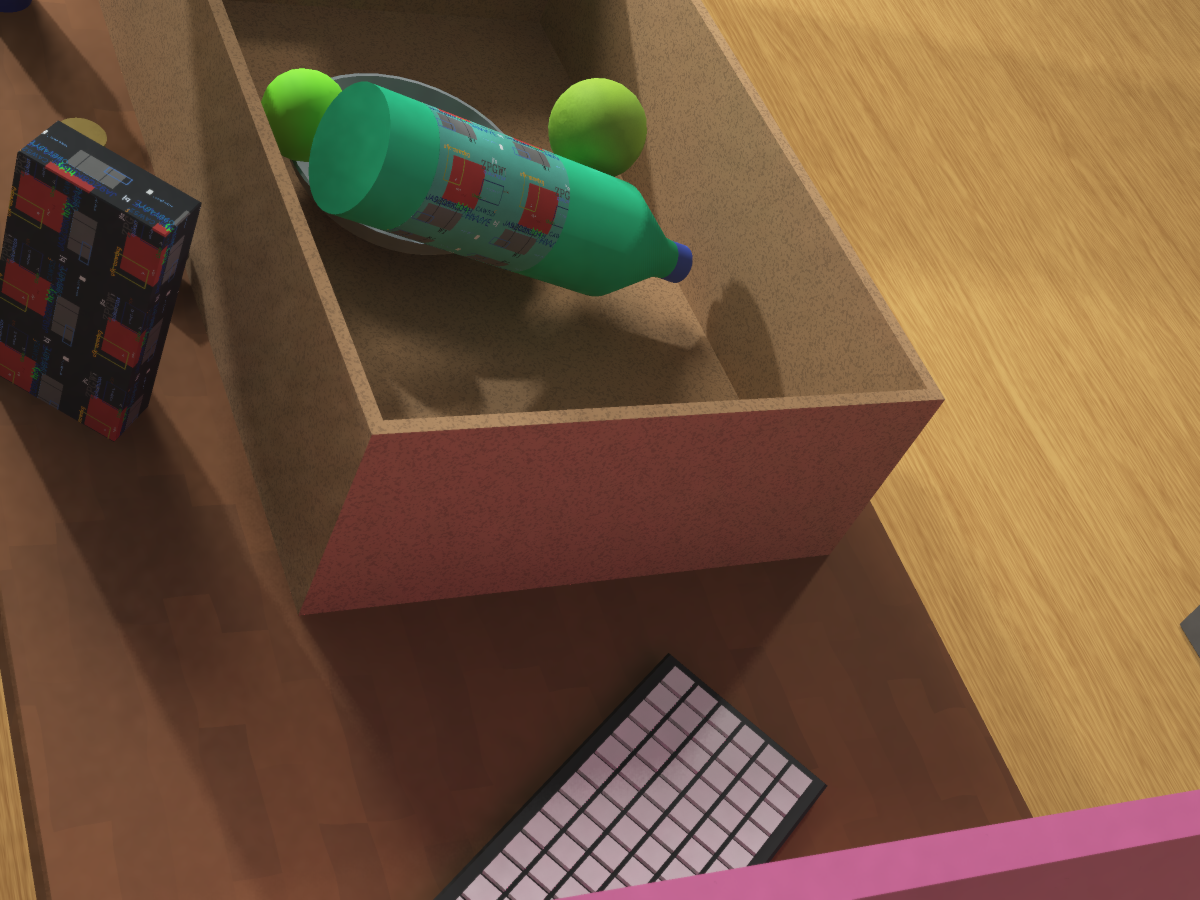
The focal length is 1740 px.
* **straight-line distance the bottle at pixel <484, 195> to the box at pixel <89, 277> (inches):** 10.7
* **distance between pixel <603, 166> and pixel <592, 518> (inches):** 12.2
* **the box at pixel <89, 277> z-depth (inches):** 39.4
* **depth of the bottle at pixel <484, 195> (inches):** 45.2
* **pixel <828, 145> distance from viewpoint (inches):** 113.3
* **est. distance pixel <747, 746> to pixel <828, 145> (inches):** 76.4
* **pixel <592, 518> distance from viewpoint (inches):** 42.7
